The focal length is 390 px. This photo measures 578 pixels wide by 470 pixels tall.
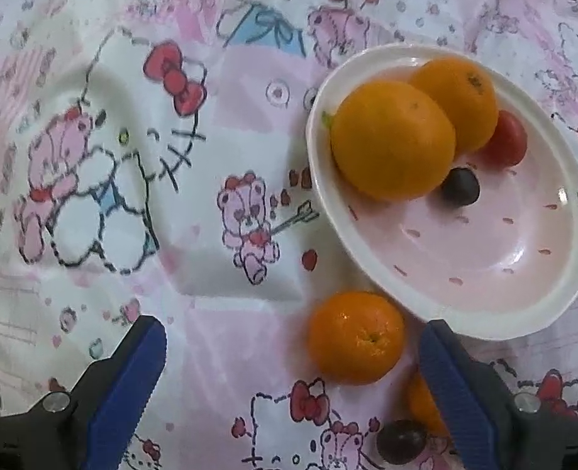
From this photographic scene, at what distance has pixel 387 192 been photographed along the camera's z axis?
0.186 metres

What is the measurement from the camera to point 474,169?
0.232 metres

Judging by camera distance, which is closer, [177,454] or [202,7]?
[177,454]

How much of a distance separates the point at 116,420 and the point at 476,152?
250mm

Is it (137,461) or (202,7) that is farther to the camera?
(202,7)

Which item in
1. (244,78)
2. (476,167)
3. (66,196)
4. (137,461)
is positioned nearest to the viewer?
(137,461)

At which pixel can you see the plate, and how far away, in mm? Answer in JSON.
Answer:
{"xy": [495, 314], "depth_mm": 180}

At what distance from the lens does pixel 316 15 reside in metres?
0.237

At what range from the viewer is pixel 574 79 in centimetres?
27.2

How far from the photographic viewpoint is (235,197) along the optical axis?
0.184 m

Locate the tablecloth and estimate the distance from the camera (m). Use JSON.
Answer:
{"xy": [138, 169], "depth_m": 0.178}

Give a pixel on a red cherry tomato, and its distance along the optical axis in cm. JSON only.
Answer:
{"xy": [507, 140], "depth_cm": 21.9}

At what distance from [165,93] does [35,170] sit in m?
0.080

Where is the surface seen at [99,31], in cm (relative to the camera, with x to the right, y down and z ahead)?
(-11.4, -12.0, 18.8)

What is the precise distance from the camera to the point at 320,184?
0.597ft

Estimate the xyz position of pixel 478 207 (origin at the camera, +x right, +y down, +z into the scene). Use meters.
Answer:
(0.119, -0.016, 0.222)

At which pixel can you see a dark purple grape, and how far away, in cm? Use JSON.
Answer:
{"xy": [460, 186], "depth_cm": 21.0}

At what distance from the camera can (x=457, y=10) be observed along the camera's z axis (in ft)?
0.837

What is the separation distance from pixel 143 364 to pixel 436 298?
0.142m

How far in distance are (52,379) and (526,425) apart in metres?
0.172

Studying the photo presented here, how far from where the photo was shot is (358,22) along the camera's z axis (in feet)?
0.786
